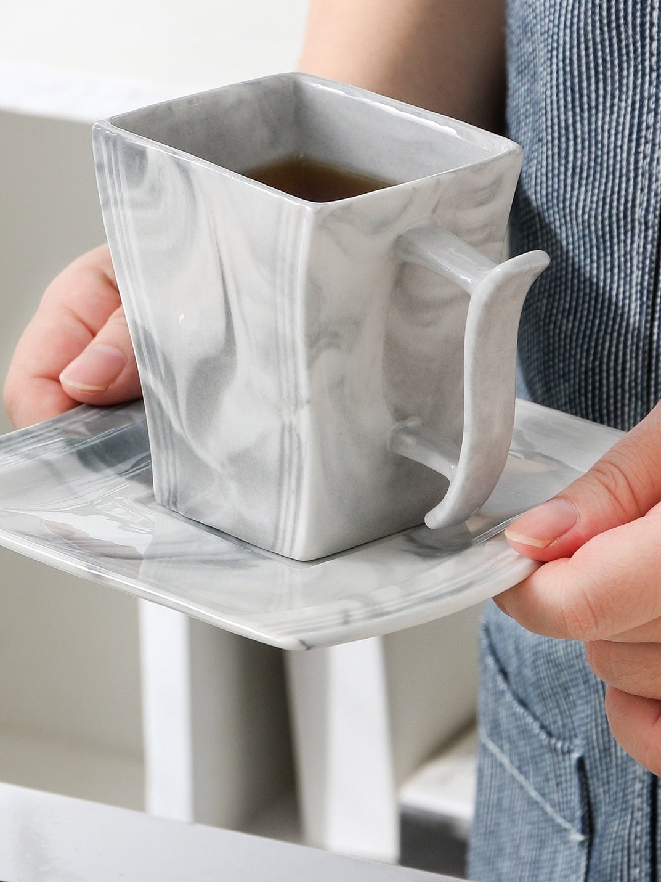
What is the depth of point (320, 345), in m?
0.738
